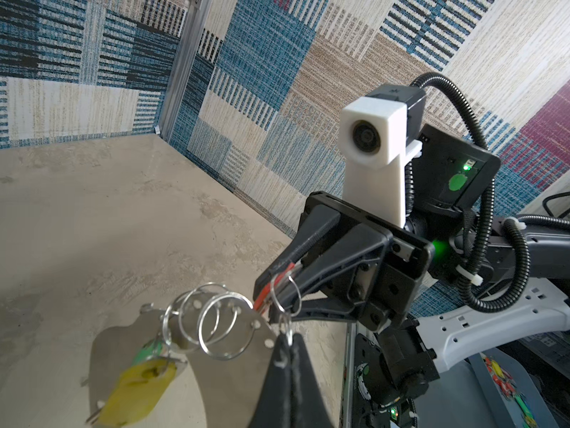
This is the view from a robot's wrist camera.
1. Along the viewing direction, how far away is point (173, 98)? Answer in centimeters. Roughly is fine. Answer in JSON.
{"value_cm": 71}
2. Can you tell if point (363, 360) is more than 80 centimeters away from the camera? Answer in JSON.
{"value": false}
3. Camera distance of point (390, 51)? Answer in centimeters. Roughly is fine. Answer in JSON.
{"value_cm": 52}
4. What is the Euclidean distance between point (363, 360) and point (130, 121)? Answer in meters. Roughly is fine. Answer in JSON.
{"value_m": 0.79}
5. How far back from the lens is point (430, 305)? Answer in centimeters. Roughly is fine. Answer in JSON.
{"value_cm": 71}
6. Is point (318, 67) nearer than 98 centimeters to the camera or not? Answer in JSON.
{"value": true}
